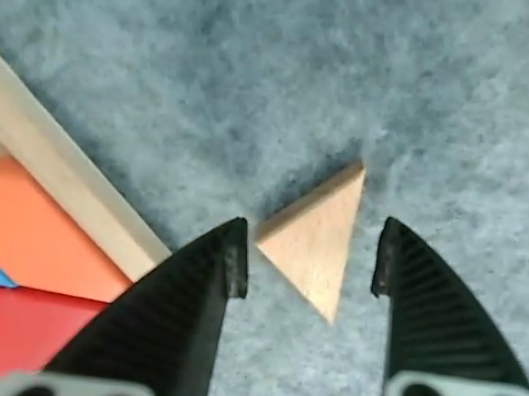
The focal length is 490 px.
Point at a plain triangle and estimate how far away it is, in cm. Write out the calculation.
Pixel: (319, 240)
Opposite edges: (260, 224), (349, 243)
Span in the image = sqrt((349 - 260)**2 + (243 - 224)**2) = 91 px
Actual span ~ 2.4 cm
Distance from the camera = focal length * actual span / span in the image = 490 * 2.4 / 91 = 12.9 cm
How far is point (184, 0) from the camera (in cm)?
11.1
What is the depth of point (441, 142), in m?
0.124
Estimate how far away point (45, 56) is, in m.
0.117
